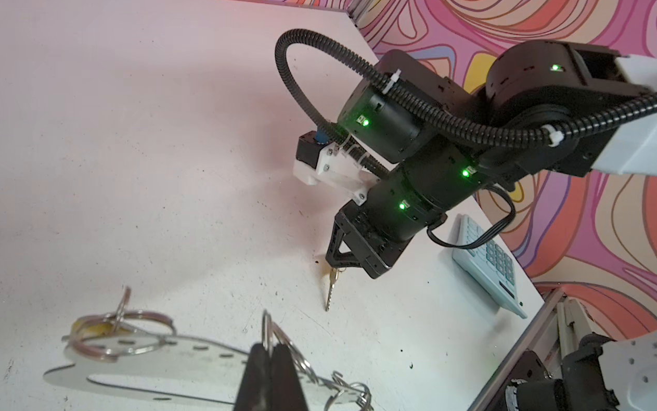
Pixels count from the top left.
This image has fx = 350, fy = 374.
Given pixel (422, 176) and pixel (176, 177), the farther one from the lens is pixel (176, 177).
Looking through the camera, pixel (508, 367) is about 588 mm away.
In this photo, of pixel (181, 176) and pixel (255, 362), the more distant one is pixel (181, 176).
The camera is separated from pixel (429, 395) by 479 mm.
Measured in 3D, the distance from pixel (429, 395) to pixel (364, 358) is 99 mm.
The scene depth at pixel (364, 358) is 443 mm.
